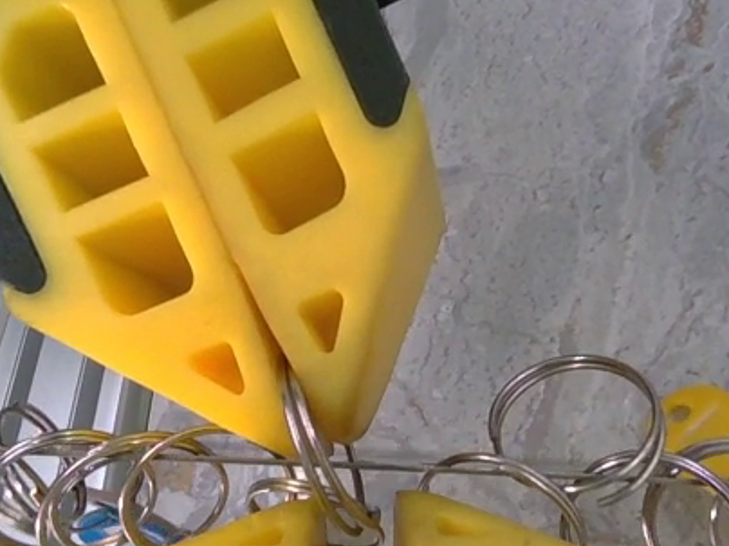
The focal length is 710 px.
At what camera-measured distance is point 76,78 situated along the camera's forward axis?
8.3cm

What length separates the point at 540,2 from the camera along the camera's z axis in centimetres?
26.8

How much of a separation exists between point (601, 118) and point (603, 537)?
13.3 centimetres

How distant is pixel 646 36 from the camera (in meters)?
0.245

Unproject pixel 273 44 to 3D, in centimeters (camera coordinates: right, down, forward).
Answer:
(-1.0, -2.5, 7.7)

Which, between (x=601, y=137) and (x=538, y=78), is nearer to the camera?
(x=601, y=137)

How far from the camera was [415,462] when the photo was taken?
0.190m

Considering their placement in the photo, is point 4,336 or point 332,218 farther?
point 4,336

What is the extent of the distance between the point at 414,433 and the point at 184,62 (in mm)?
144

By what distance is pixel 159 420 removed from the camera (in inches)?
8.80

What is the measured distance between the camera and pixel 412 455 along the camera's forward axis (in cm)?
19.4

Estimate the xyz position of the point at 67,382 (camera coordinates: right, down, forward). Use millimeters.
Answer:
(-103, 38, 243)

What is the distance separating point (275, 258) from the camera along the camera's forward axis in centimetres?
7.6

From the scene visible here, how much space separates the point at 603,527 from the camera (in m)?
0.172

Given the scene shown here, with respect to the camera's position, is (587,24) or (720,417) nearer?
(720,417)

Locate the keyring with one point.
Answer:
[576, 465]

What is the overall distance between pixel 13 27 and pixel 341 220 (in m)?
0.042

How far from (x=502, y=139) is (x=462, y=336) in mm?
74
